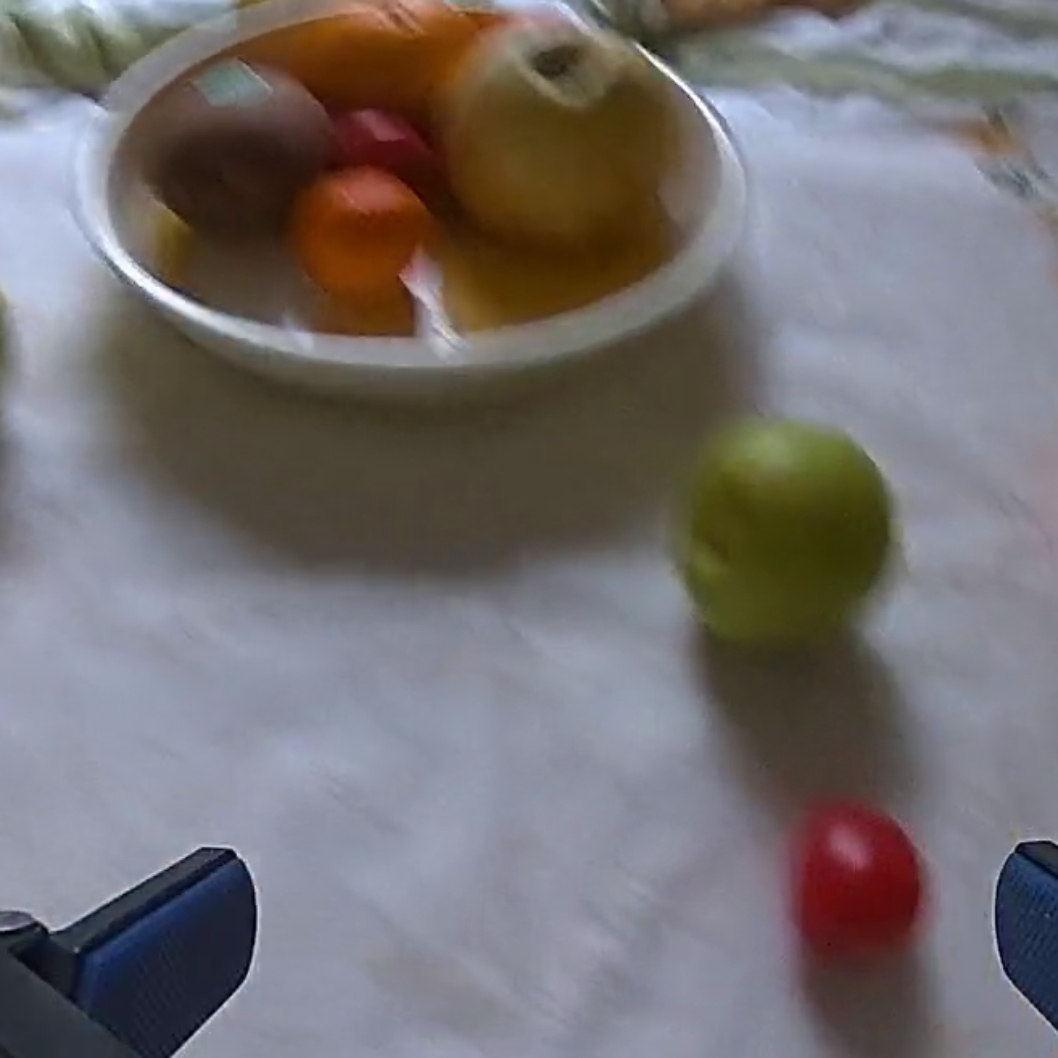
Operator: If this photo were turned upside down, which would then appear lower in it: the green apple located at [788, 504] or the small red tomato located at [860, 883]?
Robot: the green apple
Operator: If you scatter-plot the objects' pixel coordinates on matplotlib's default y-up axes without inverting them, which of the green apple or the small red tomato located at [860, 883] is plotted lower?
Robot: the green apple
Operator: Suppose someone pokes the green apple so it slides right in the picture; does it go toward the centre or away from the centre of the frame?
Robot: away from the centre
